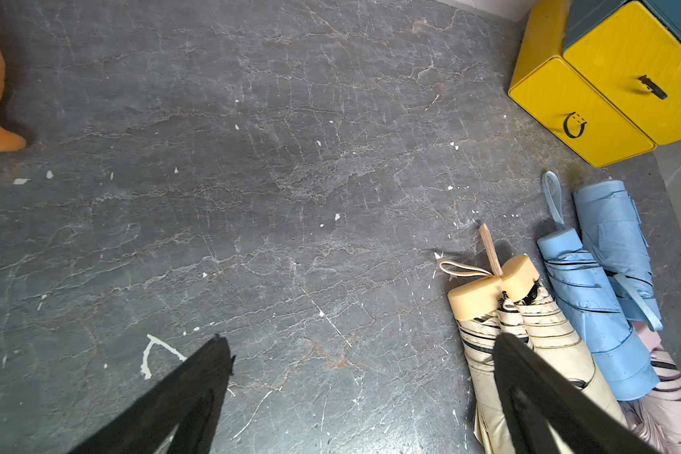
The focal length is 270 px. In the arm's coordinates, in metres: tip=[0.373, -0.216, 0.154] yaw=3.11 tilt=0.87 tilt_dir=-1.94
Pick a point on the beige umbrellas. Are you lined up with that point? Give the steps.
Beige umbrellas: pixel (554, 338)
Going straight down, the gripper lands at: (298, 325)
Error right in the picture: about 0.233 m
Error up in the picture: about -0.014 m
Picture right, in the arm's axes = (cos(yaw), sin(yaw)) = (cos(3.11), sin(3.11)) = (-1.000, 0.032)
Picture up, in the arm's axes = (-sin(yaw), cos(yaw)) = (-0.032, -1.000)
Move = error right * picture right + error up * picture up = 0.233 * (-1.000, 0.032) + (-0.014) * (-0.032, -1.000) = (-0.233, 0.021) m
New position = tip + move = (0.373, -0.216) + (-0.233, 0.021) = (0.140, -0.195) m
Distance to move = sqrt((-0.233)^2 + 0.021^2) = 0.234 m
Lined up (within 0.02 m)? 0.234 >= 0.02, so no
